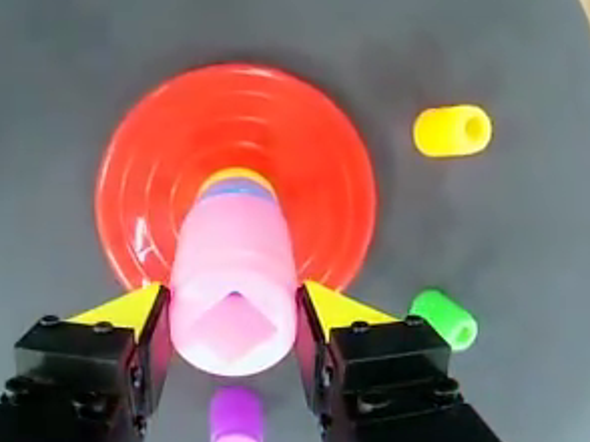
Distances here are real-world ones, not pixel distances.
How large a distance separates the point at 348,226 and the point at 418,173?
68mm

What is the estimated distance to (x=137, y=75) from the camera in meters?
0.241

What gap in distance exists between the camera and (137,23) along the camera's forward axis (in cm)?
23.5

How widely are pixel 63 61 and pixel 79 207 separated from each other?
3.83 inches

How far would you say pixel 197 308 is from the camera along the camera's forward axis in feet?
0.319

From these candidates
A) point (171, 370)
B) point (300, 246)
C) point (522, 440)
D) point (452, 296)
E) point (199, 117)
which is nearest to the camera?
point (199, 117)

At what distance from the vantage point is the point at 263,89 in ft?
0.768

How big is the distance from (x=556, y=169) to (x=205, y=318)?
0.319 metres

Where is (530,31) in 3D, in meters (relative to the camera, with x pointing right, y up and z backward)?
(0.196, 0.140, -0.280)

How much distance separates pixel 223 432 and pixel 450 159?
0.234m

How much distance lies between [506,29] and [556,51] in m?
0.058

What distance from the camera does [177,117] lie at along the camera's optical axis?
0.229m

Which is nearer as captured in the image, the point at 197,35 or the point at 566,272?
the point at 197,35

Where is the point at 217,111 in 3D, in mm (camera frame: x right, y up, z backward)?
(-44, 62, -231)

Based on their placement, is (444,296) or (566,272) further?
(566,272)

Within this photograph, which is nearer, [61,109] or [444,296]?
[61,109]

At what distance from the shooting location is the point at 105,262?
0.257 m

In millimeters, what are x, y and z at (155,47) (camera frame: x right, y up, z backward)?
(-87, 108, -240)

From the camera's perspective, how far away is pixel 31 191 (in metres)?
0.242

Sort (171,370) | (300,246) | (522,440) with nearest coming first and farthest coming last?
(300,246)
(171,370)
(522,440)

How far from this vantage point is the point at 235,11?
24.4cm

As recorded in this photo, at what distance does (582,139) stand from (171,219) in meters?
0.335

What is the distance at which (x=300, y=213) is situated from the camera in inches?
9.74
